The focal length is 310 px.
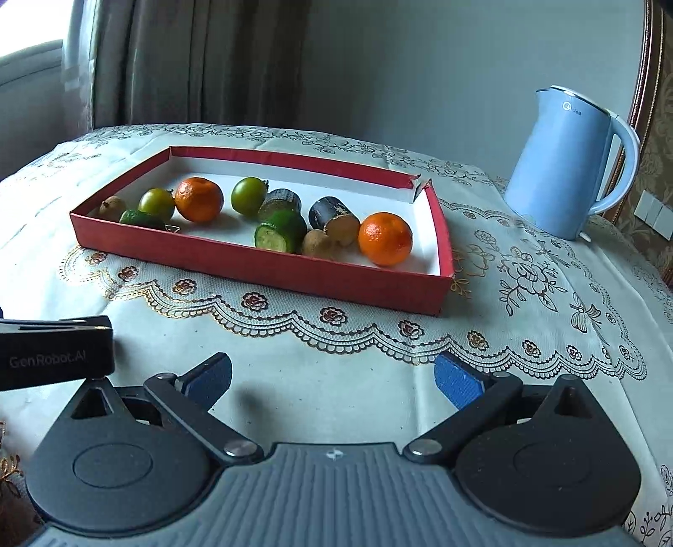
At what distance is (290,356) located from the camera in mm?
176

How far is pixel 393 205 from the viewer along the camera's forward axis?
0.343 metres

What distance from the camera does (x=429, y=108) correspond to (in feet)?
3.185

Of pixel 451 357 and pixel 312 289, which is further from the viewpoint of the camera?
pixel 312 289

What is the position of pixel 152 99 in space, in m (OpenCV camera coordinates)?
(-0.493, -0.492, 0.649)

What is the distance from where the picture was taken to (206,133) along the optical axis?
502 mm

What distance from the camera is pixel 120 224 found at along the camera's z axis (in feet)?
0.625

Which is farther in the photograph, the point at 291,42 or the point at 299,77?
the point at 299,77

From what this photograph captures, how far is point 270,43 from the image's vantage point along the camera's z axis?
3.060 ft

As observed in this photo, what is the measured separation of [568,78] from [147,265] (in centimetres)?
118.8

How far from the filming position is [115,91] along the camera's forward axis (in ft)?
1.808

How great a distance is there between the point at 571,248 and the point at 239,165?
49.1cm

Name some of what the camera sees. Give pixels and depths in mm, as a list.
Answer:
- shallow red box [261, 267]: 202 mm
- light blue electric kettle [567, 164]: 351 mm

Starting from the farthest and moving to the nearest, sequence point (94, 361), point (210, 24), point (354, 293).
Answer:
point (210, 24), point (354, 293), point (94, 361)

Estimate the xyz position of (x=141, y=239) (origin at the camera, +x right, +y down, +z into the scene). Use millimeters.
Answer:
(-140, -30, 197)

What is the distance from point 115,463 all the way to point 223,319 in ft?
0.487

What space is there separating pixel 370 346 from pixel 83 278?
223mm

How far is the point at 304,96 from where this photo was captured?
1.162 metres
